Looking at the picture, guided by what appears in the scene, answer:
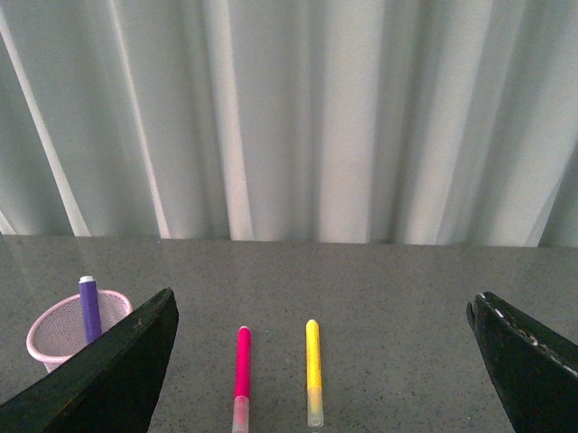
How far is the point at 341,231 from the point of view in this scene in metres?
0.659

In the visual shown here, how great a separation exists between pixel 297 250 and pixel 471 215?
0.339 meters

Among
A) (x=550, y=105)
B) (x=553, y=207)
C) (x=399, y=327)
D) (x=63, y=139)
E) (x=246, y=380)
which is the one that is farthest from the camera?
(x=553, y=207)

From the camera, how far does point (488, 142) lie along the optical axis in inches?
23.42

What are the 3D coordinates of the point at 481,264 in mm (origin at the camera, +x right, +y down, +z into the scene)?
(318, 73, 590)

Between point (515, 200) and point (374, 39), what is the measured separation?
37.4 cm

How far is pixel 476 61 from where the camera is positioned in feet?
1.612

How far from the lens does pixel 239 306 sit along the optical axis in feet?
1.656

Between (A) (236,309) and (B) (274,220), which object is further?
(B) (274,220)

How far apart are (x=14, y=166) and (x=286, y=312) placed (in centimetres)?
54.0

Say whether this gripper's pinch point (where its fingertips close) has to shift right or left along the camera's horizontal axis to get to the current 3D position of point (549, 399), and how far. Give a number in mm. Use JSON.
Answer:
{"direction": "right", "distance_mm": 45}

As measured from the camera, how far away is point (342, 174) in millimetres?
599

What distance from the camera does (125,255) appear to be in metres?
0.616

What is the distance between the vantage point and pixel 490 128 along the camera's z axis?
58.1 cm

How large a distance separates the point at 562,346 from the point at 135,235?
739 mm

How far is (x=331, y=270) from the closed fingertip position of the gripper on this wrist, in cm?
48.6

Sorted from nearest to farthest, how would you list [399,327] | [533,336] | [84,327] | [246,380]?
[533,336]
[84,327]
[246,380]
[399,327]

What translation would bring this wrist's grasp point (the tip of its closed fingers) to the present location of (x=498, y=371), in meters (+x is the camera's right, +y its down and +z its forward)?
(0.043, 0.014, -0.014)

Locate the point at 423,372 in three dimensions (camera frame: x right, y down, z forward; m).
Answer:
(0.153, 0.174, 0.409)

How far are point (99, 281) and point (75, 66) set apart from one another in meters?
0.330

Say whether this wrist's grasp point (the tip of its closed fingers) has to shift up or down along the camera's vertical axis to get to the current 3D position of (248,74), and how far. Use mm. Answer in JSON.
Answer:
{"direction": "up", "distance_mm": 229}

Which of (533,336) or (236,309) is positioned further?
(236,309)

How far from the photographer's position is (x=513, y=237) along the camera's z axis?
64.9 cm

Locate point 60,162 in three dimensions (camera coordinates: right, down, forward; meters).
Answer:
(-0.374, -0.095, 0.581)

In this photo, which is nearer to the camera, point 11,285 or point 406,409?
point 406,409

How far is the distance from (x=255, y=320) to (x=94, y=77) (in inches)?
17.80

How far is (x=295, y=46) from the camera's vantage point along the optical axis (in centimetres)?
51.6
